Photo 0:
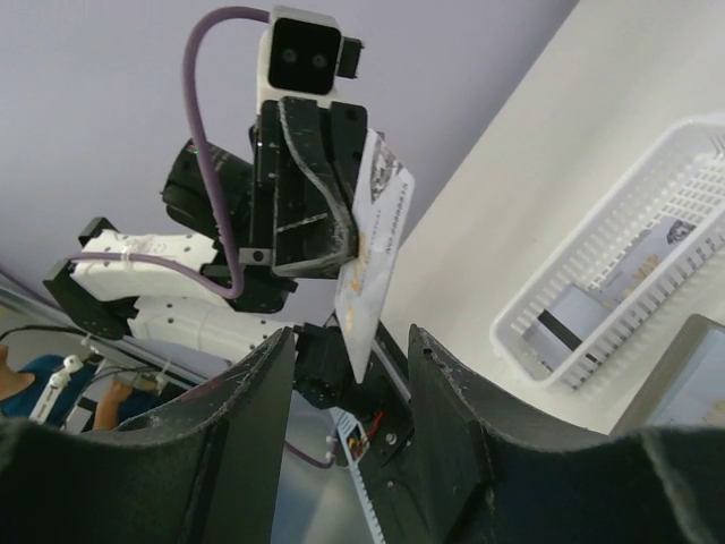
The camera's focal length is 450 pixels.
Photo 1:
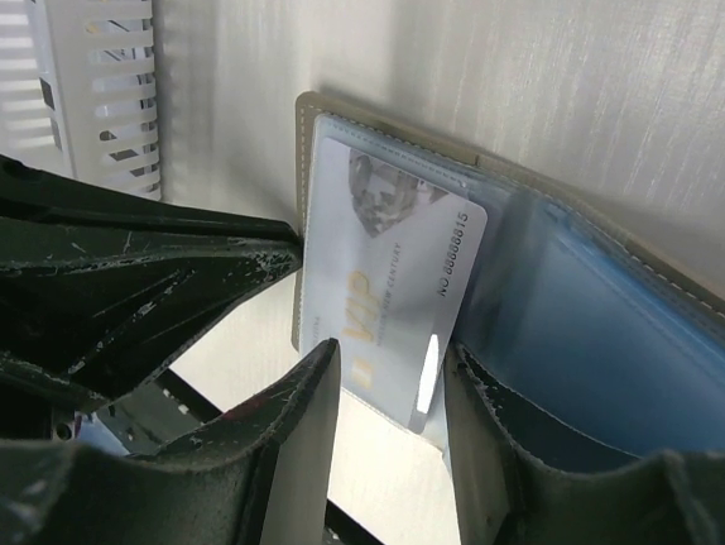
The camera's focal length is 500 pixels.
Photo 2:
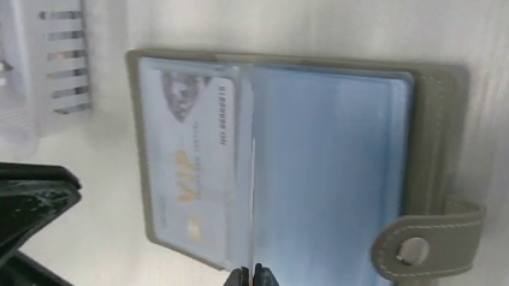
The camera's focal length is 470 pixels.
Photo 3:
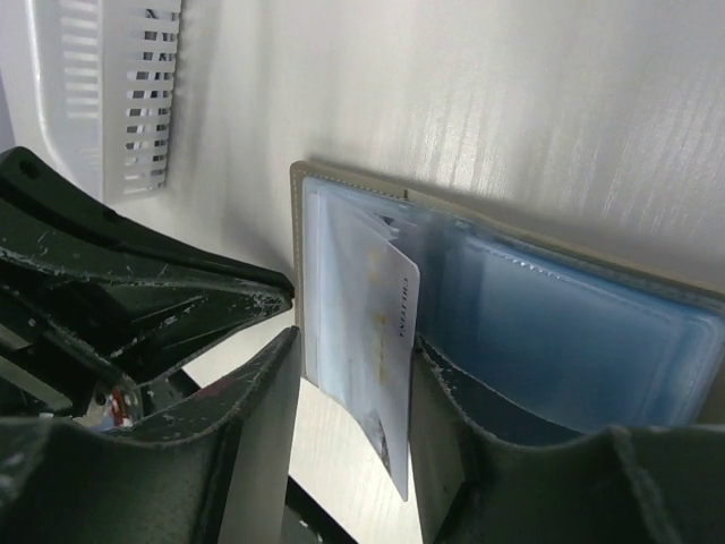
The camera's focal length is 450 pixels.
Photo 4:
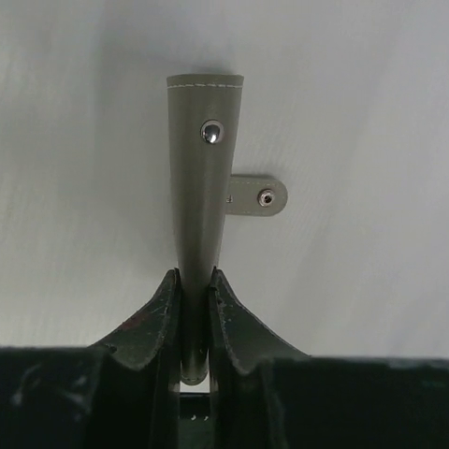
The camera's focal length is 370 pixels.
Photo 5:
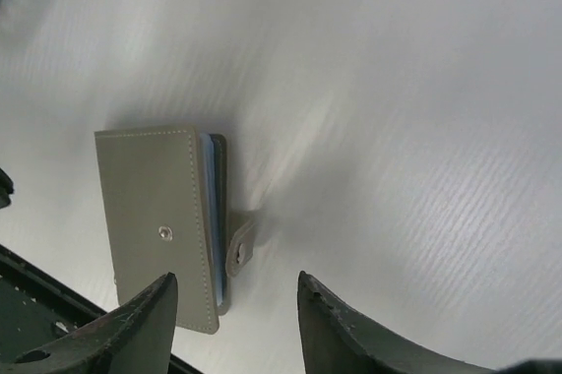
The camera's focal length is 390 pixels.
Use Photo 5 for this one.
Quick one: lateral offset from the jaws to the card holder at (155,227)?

left: 4.3 cm

